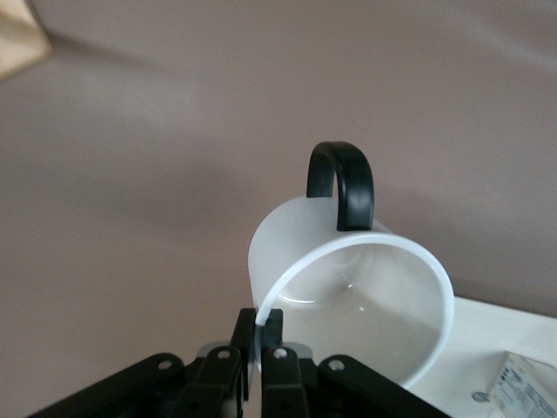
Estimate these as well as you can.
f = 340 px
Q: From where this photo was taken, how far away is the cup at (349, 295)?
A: Roughly 22.9 centimeters.
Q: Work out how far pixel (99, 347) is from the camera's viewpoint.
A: Roughly 48.0 centimeters.
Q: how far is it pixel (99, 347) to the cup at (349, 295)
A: Roughly 42.0 centimeters.
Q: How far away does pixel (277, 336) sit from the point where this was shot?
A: Roughly 13.4 centimeters.
